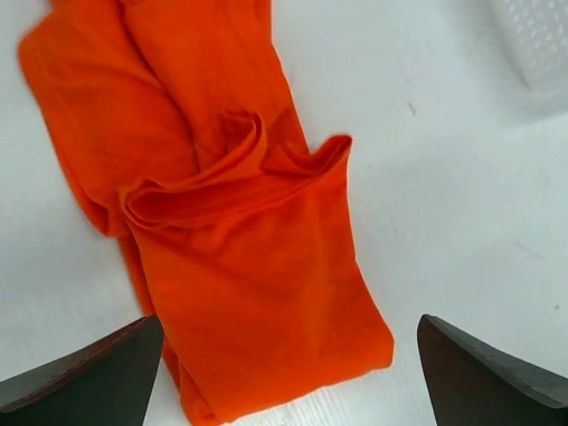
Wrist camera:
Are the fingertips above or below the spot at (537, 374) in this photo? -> Above
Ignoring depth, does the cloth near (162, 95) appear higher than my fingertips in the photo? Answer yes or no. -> Yes
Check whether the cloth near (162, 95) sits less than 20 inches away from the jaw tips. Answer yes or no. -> Yes
